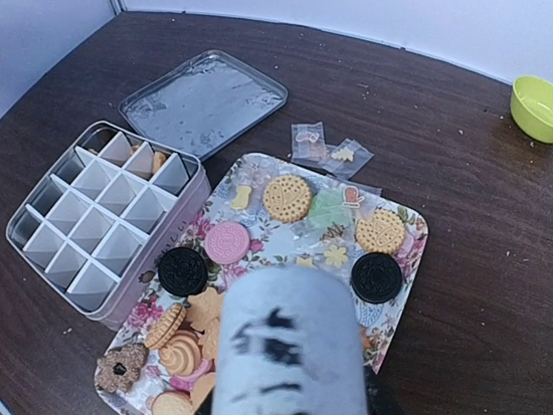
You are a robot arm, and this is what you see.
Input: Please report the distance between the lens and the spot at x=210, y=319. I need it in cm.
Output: 27.6 cm.
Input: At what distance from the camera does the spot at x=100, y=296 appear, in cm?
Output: 28.3 cm.
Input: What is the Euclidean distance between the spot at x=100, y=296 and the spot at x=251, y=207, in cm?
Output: 17.5 cm.
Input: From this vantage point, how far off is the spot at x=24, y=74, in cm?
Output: 56.7 cm.
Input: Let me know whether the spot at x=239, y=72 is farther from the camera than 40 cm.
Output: Yep.
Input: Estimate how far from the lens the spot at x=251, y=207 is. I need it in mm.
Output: 345 mm.
